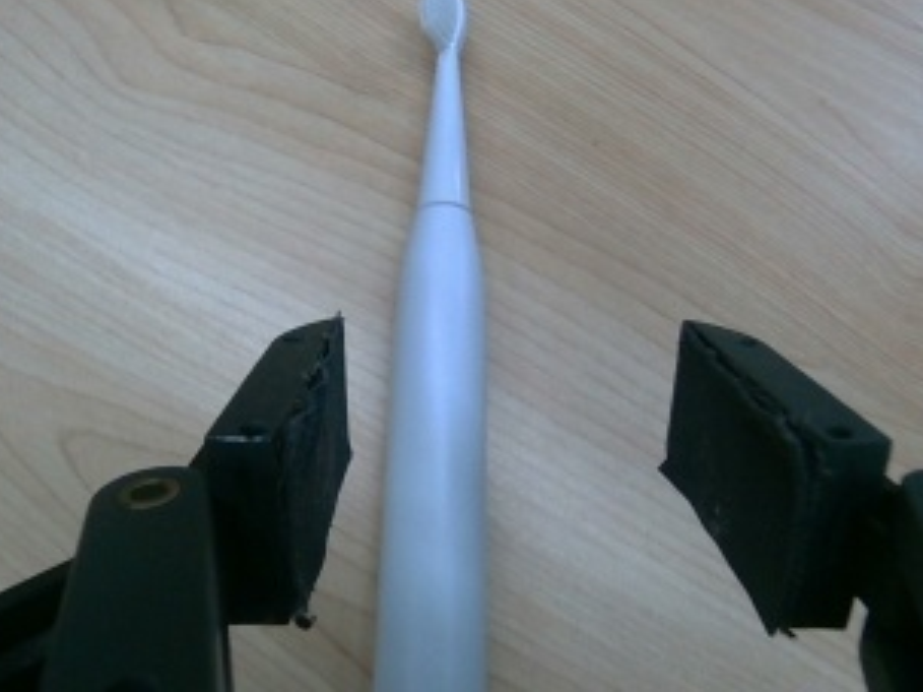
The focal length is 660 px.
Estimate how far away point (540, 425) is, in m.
0.184
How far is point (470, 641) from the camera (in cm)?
15.1
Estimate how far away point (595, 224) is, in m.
0.207
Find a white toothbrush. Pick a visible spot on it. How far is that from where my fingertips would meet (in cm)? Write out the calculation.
Where the fingertips would meet: at (505, 364), depth: about 11.2 cm
White toothbrush: at (434, 531), depth: about 15.6 cm
Ahead = object depth - fingertip depth = 15.6 - 11.2 = 4.4 cm
Right of the fingertips: about -1.3 cm
Down from the fingertips: about 4.2 cm
Total distance = sqrt(ahead^2 + right^2 + down^2) = sqrt(4.4^2 + (-1.3)^2 + 4.2^2) = 6.2 cm
